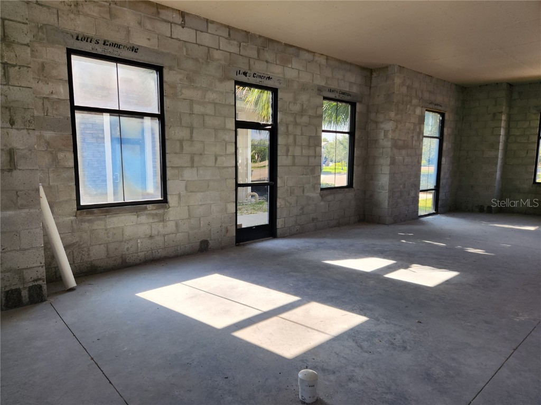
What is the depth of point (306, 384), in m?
2.21
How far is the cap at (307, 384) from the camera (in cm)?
226.4
